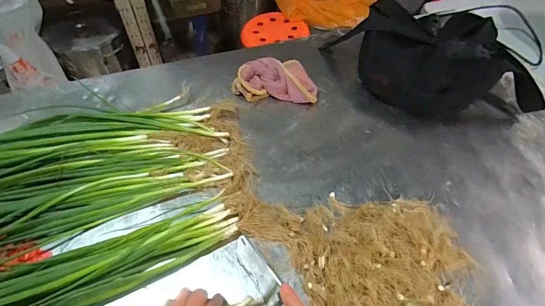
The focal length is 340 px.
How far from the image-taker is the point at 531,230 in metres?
0.48

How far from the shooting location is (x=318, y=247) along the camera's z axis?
1.492 feet

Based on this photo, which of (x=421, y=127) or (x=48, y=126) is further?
(x=421, y=127)

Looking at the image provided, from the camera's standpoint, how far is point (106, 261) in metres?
0.42

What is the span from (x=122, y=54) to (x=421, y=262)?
1273 millimetres

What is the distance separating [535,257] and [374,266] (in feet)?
0.74

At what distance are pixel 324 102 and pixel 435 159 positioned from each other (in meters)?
0.21

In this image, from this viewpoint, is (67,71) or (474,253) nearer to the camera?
(474,253)

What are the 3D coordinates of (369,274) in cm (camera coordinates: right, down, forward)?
(12.0, 15.0, 42.3)

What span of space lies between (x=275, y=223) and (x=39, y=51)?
101.6cm

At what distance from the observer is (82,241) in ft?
1.52

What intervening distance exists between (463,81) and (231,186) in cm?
42.3

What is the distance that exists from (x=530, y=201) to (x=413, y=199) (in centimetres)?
16.7

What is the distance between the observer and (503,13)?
79.8cm

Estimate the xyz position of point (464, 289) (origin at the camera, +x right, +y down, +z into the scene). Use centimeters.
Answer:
(24.4, 17.4, 43.4)

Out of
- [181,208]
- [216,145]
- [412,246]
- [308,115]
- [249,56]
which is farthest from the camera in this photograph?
[249,56]

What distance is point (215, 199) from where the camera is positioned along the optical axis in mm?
493

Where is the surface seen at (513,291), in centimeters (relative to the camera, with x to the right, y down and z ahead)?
(30.4, 17.5, 43.2)

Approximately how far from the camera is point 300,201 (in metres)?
0.51

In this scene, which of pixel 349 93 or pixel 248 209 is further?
pixel 349 93

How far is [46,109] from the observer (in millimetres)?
587

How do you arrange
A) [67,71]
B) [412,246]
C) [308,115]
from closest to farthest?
[412,246] < [308,115] < [67,71]

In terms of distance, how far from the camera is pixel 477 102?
588mm
